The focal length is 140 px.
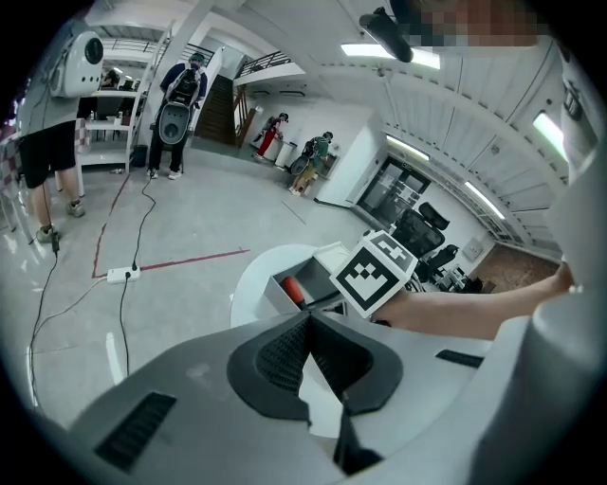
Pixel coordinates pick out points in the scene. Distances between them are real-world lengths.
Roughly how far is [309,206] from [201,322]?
2.74 m

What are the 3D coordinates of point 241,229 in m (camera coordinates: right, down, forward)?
(-0.648, -0.131, 1.366)

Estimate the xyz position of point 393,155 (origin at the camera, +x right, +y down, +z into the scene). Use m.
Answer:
(2.909, -2.908, 3.912)

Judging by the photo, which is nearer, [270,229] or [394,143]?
[270,229]

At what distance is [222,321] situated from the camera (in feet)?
2.21

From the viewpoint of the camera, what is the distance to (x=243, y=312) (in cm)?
20.9

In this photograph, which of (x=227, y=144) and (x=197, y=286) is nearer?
(x=197, y=286)

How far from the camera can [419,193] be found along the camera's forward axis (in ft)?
12.54

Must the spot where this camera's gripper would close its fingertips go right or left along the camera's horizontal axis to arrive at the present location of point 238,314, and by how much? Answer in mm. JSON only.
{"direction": "left", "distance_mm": 115}

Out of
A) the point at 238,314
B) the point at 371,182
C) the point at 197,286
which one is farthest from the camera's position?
the point at 371,182

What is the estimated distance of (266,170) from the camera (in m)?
2.97

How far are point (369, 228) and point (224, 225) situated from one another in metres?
4.20

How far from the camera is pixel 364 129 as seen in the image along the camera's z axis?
263.7cm

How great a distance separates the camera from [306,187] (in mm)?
3260

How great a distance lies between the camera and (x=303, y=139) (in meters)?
3.44

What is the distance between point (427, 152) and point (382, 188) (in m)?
2.13

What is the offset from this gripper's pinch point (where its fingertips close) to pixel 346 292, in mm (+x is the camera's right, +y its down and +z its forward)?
(40, 5, 49)

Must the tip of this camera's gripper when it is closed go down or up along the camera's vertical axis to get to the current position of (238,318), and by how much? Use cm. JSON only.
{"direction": "down", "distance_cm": 6.6}

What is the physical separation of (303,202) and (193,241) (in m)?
2.44

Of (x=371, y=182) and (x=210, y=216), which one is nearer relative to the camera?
(x=210, y=216)

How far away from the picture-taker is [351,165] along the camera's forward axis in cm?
334.3

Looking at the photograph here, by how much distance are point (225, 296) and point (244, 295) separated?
2.389 ft

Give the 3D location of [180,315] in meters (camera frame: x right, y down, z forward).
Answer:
(-0.664, 0.390, 0.566)

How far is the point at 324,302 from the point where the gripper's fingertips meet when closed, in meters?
0.13

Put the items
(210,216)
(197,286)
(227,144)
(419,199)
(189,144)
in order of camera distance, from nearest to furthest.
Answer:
(197,286) < (210,216) < (189,144) < (227,144) < (419,199)

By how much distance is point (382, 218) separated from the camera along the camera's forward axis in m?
4.70

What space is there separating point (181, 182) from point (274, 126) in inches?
114.38
